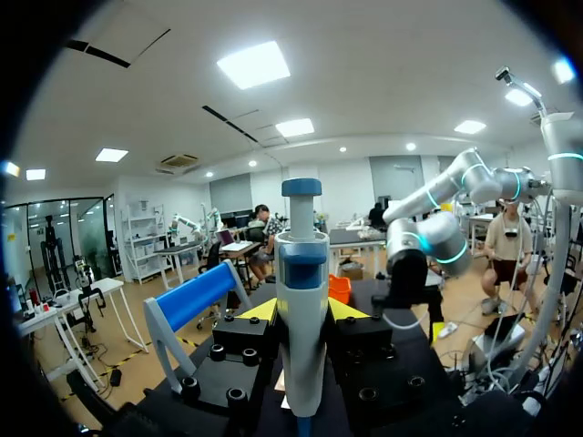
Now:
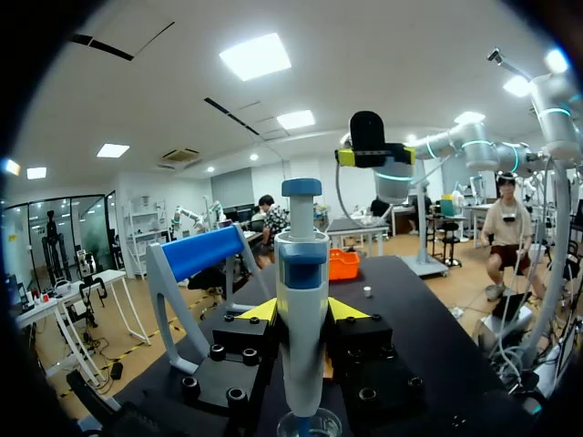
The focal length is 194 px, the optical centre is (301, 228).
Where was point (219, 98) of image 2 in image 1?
[218, 106]
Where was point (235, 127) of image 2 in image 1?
[233, 134]
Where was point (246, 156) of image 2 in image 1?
[245, 162]
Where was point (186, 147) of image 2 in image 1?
[184, 153]
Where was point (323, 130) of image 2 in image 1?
[322, 138]
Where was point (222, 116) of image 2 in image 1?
[220, 123]
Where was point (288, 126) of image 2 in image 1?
[287, 133]
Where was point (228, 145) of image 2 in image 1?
[226, 151]
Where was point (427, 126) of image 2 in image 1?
[427, 134]
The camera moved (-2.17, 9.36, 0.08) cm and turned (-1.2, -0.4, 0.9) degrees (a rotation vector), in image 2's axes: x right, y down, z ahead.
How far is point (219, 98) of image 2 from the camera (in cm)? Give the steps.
In image 1: (218, 106)
Lens distortion: too large to triangulate
Estimated depth ≈ 195.9 cm
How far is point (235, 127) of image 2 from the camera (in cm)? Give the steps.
In image 1: (233, 134)
Lens distortion: too large to triangulate
Estimated depth ≈ 296.4 cm
